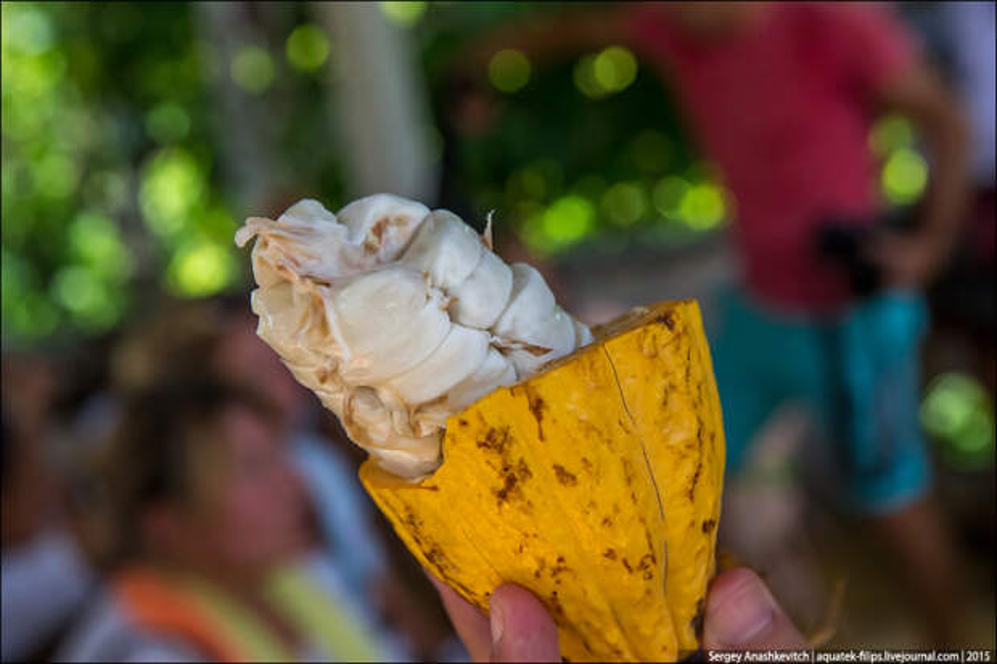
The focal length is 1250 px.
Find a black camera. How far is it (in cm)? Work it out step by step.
Position in the image: (856, 243)
Edges: (836, 264), (910, 209)
Span in the image = sqrt((910 - 836)^2 + (264 - 209)^2) = 92 px
Actual span ≈ 14.0 cm
Depth = focal length * actual span / span in the image = 1250 * 14.0 / 92 = 190.2 cm
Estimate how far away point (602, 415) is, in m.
1.05
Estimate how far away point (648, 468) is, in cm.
107.4
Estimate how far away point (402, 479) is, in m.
1.10
